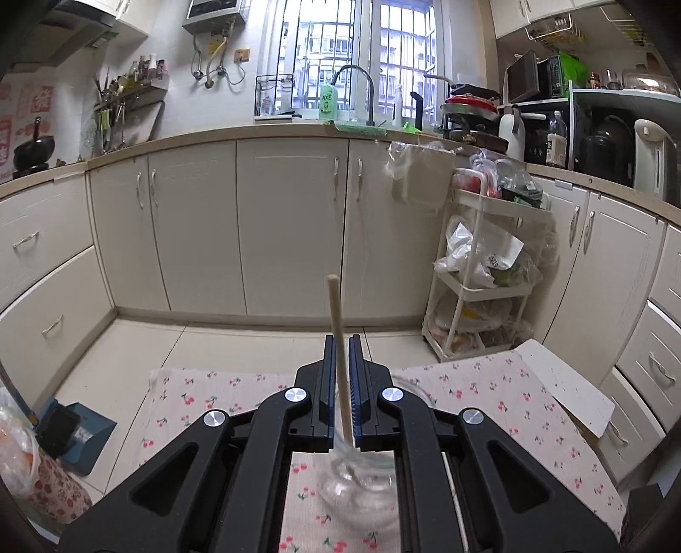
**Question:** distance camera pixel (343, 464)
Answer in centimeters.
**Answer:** 20 centimeters

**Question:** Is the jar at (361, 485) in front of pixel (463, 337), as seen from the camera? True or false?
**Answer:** true

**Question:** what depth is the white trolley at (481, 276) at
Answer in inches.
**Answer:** 28 inches

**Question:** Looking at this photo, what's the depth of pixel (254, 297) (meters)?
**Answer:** 0.99 meters

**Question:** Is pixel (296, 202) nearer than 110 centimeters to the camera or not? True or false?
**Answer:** true

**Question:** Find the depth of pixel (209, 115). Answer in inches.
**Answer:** 43 inches

